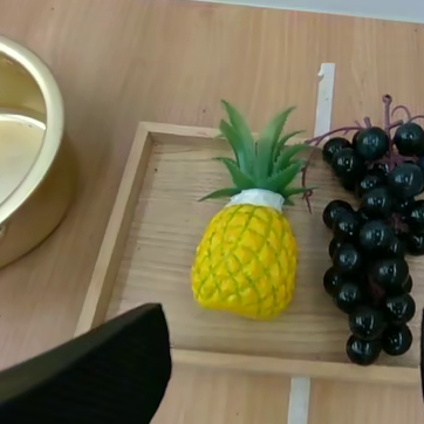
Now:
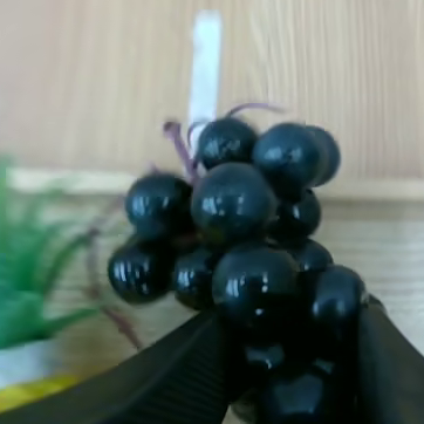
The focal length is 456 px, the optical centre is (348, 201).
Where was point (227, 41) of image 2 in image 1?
[338, 77]
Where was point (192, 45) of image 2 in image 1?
[318, 78]
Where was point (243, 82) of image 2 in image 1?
[347, 100]
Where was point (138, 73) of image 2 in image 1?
[287, 91]
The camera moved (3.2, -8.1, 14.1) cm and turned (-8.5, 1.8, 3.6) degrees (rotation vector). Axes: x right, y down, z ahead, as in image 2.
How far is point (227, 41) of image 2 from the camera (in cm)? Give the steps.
Same point in image 1: (338, 77)
Lens distortion: small
Without the rotation = (338, 77) rotated by (8.5, -1.8, -3.6) degrees = (312, 2)
Parallax in x = 312 - 227 = 85 px
Pixels from centre = 312 - 348 = -36 px
Depth = (focal length * move right - pixels from centre * move ahead) / parallax = (456 * 3.2 - (-36) * 14.1) / 85 = (1459.2 - (-507.6)) / 85 = 1966.8 / 85 = 23.1 cm
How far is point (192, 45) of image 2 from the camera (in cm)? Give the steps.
Same point in image 1: (318, 78)
Lens distortion: small
Without the rotation = (318, 78) rotated by (8.5, -1.8, -3.6) degrees = (291, 4)
Parallax in x = 291 - 192 = 99 px
Pixels from centre = 291 - 348 = -57 px
Depth = (focal length * move right - pixels from centre * move ahead) / parallax = (456 * 3.2 - (-57) * 14.1) / 99 = (1459.2 - (-803.7)) / 99 = 2262.9 / 99 = 22.9 cm
